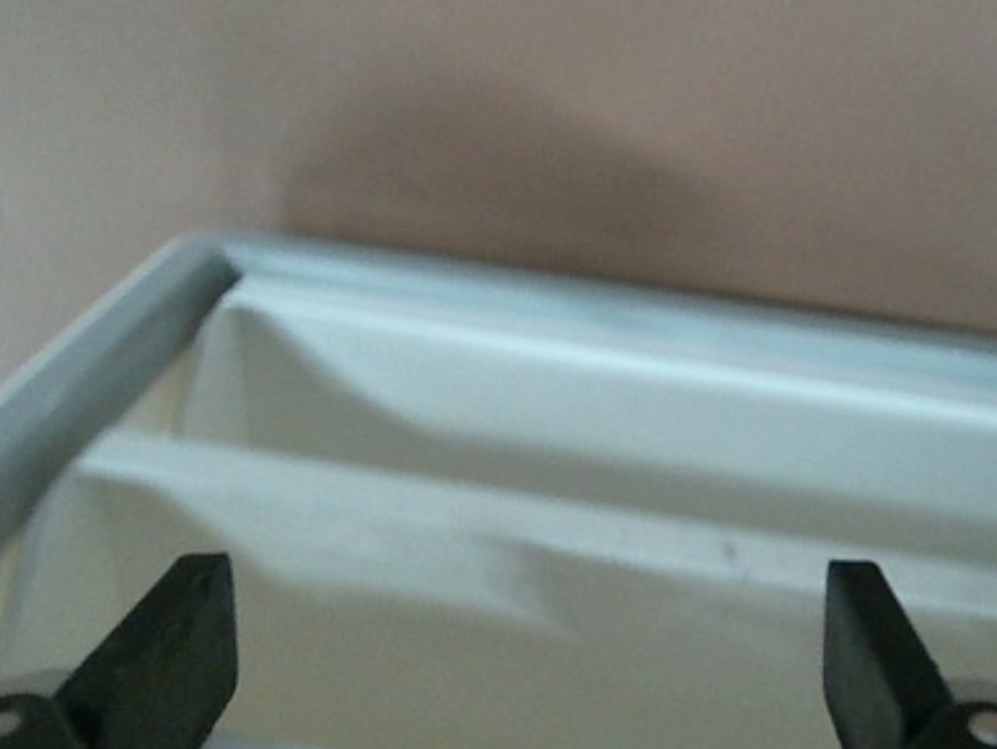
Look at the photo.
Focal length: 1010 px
tool tip to the white drawer fronts at column 666, row 460 (inches): 4.0
